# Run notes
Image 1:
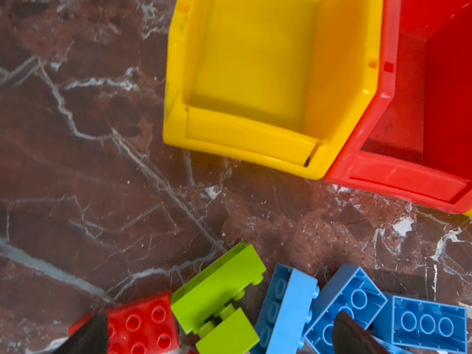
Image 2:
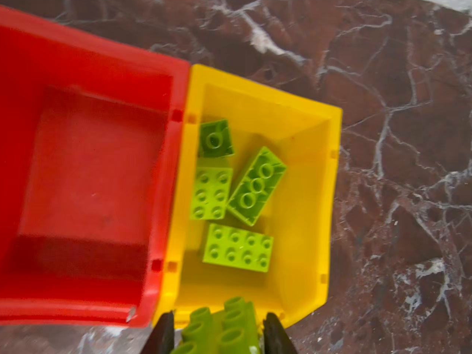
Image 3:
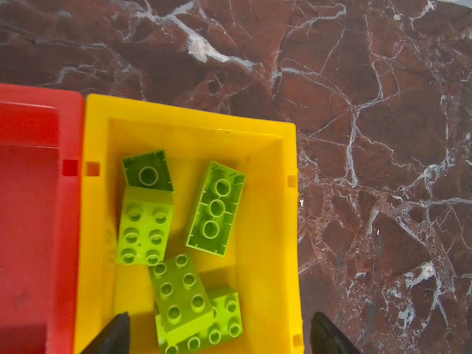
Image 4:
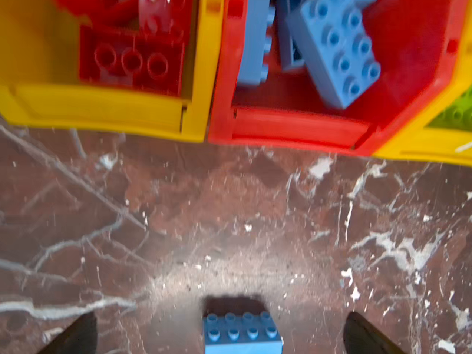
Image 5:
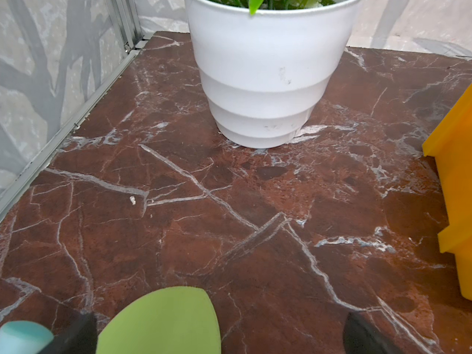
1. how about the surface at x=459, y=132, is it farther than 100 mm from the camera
Yes.
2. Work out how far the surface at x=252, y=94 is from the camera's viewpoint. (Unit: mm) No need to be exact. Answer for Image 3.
About 244 mm.
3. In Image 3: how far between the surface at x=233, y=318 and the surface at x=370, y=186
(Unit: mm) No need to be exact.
About 202 mm.
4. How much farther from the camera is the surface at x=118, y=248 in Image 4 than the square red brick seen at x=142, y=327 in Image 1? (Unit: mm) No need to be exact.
42 mm.
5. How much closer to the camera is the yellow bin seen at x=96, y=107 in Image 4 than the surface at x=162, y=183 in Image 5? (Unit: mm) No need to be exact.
74 mm.
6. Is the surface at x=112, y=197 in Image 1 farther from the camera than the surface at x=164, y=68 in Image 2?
Yes.
